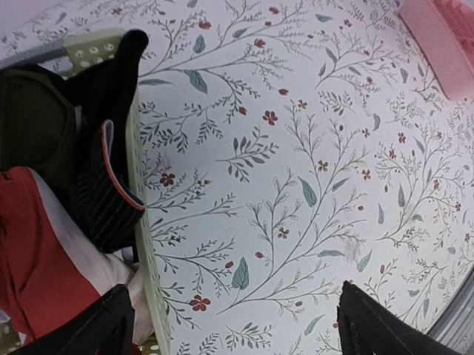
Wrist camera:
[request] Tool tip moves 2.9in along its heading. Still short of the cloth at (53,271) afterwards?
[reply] nope
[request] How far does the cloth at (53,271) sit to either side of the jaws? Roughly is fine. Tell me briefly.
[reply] It's 5in to the left.
